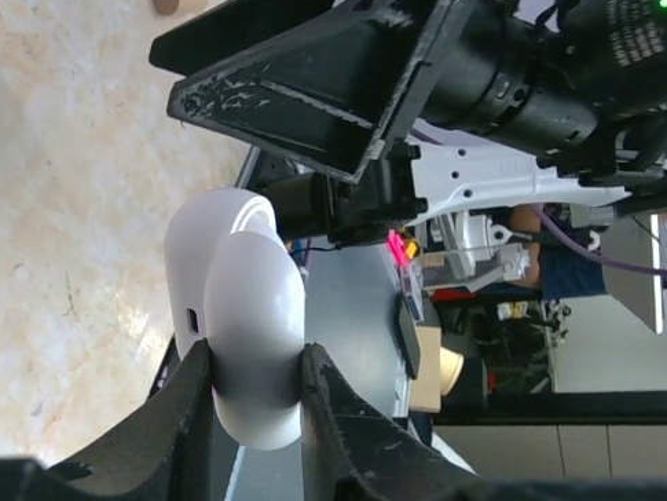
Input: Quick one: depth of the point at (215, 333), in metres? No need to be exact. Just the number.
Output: 0.13
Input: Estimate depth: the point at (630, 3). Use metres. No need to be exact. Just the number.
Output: 0.25
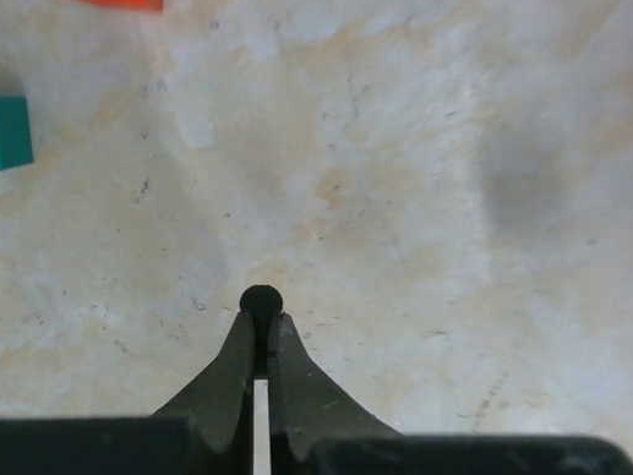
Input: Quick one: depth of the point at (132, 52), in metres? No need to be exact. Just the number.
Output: 0.19
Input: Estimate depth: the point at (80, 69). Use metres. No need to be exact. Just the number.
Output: 0.19
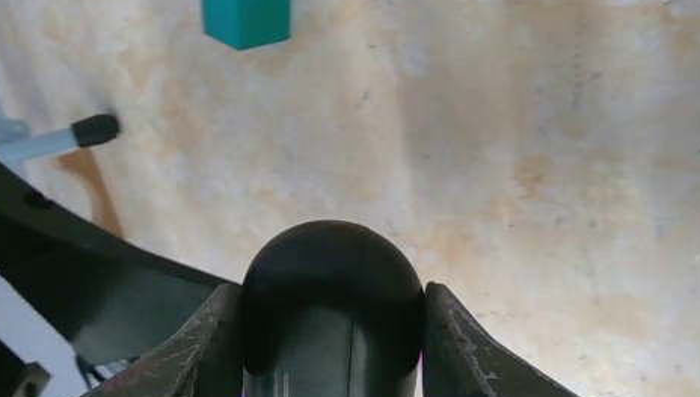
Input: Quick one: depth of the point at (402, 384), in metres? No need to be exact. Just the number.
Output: 0.13
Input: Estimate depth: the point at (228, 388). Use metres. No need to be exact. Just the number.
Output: 0.10
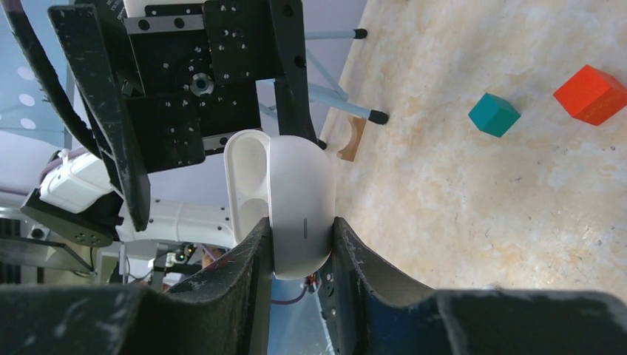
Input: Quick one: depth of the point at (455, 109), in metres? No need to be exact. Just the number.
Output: 0.34
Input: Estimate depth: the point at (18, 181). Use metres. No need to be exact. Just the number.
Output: 0.73
